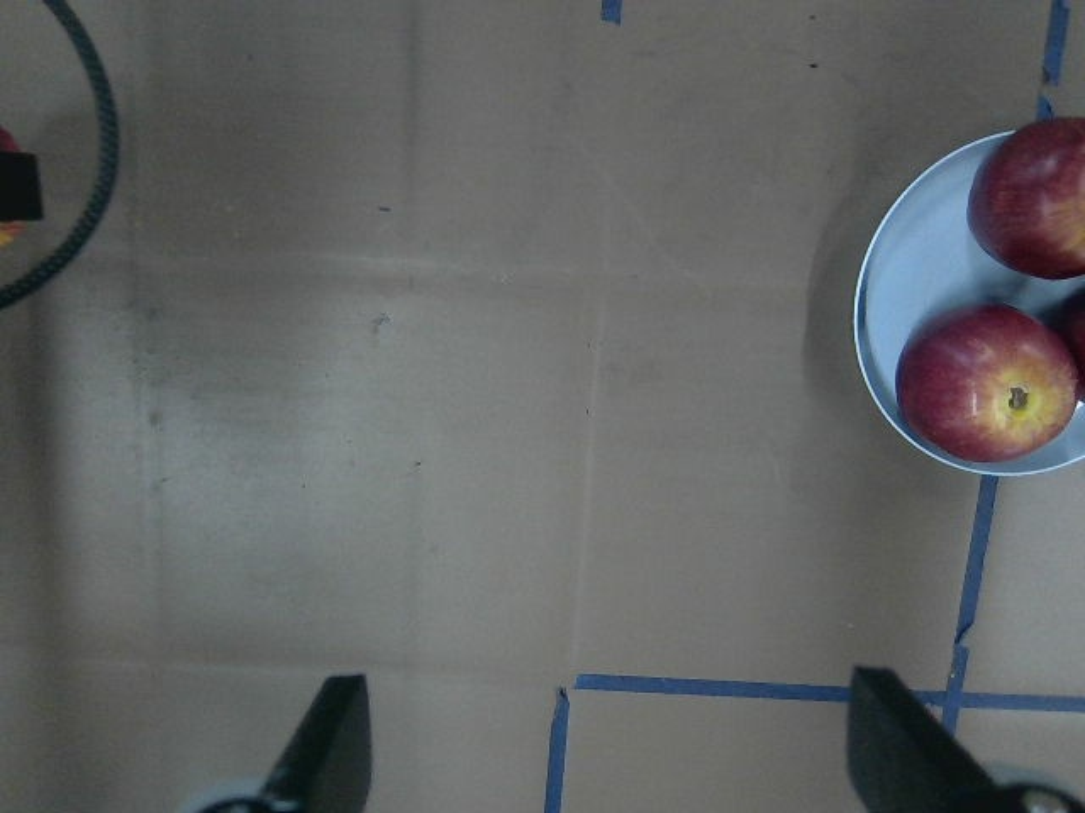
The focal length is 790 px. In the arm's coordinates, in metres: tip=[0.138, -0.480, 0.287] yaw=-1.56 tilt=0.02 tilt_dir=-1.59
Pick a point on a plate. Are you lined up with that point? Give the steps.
Plate: at (924, 270)
Where the gripper would land: (563, 458)
Gap right in the image ≈ 0.197 m
Gap up in the image ≈ 0.099 m
Image right, in the arm's axes = (cos(yaw), sin(yaw)) = (cos(-1.56), sin(-1.56)) = (0.011, -1.000)
Image up, in the arm's axes = (-sin(yaw), cos(yaw)) = (1.000, 0.011)
Move = gap right × image right + gap up × image up = 0.197 × (0.011, -1.000) + 0.099 × (1.000, 0.011) = (0.101, -0.196) m
Goal = tip + move = (0.138, -0.480) + (0.101, -0.196) = (0.239, -0.676) m
Length of the move = √(0.101² + (-0.196)²) = 0.220 m
Lined up (within 0.02 m)? 0.220 ≥ 0.02, so no
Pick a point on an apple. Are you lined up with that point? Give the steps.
Apple: at (985, 373)
Where the gripper would land: (563, 458)
Gap right in the image ≈ 0.199 m
Gap up in the image ≈ 0.047 m
Image right, in the arm's axes = (cos(yaw), sin(yaw)) = (cos(-1.56), sin(-1.56)) = (0.011, -1.000)
Image up, in the arm's axes = (-sin(yaw), cos(yaw)) = (1.000, 0.011)
Move = gap right × image right + gap up × image up = 0.199 × (0.011, -1.000) + 0.047 × (1.000, 0.011) = (0.049, -0.198) m
Goal = tip + move = (0.138, -0.480) + (0.049, -0.198) = (0.187, -0.678) m
Length of the move = √(0.049² + (-0.198)²) = 0.204 m
Lined up (within 0.02 m)? 0.204 ≥ 0.02, so no
